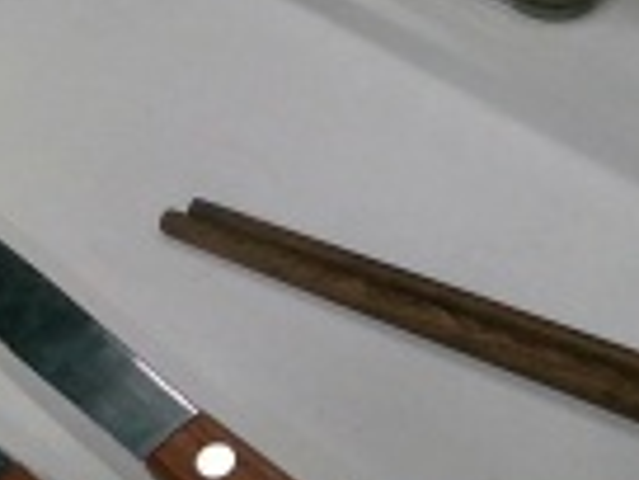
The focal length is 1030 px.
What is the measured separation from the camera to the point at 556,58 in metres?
0.225

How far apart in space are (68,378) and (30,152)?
6.5 cm

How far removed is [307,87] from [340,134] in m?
0.017

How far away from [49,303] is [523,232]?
0.087 metres

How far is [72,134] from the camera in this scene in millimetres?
218

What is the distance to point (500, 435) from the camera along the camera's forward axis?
0.161 m

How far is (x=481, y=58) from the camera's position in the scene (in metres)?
0.227

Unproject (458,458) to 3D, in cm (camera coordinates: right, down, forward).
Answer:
(2.1, 3.4, 15.8)

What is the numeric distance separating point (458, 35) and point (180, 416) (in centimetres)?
11.6

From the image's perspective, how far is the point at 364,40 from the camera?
0.768ft

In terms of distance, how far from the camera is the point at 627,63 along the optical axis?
22.2cm

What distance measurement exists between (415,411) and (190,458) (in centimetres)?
3.7

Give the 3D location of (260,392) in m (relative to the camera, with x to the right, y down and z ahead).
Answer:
(-0.010, 0.025, 0.169)

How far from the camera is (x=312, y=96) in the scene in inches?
8.74

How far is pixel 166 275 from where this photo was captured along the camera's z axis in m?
0.188

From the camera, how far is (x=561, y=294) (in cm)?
18.0

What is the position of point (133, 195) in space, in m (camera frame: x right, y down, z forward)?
(-0.038, -0.009, 0.204)

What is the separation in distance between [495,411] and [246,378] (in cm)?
4.1
